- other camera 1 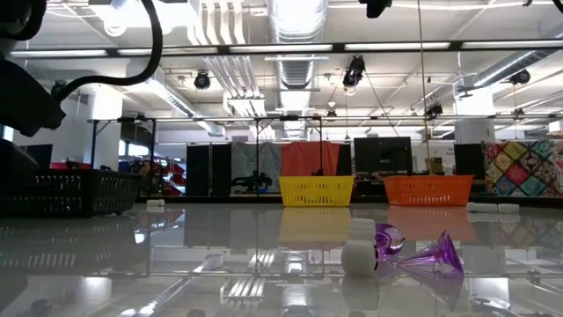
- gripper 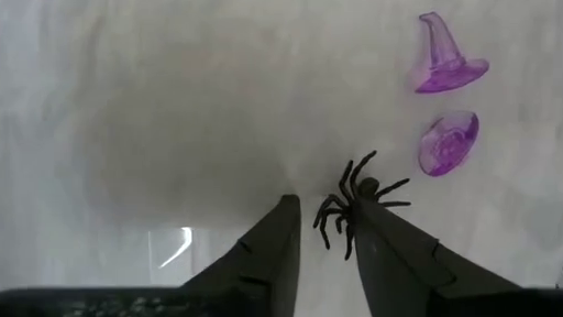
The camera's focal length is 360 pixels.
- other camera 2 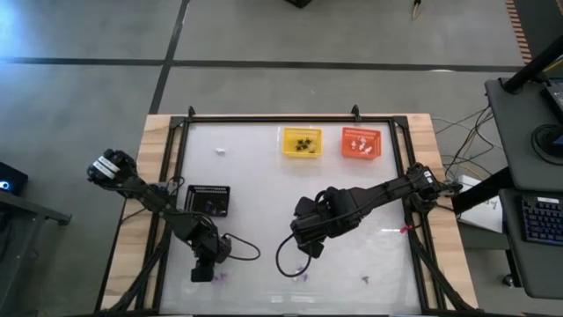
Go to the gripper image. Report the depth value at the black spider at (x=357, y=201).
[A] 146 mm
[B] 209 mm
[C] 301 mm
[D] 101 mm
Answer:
[D]
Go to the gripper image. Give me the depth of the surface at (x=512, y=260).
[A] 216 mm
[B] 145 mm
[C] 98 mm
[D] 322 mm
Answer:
[B]
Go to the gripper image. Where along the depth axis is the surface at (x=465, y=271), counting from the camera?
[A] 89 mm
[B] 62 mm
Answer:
[B]
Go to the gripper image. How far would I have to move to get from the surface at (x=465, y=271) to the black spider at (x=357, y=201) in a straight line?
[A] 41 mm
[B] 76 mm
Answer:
[A]
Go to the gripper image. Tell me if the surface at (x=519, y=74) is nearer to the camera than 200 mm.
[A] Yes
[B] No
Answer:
[A]
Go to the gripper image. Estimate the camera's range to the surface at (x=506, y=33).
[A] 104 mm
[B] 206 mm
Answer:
[A]
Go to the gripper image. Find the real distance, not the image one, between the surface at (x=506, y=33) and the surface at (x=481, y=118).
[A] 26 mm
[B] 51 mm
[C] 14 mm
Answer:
[A]
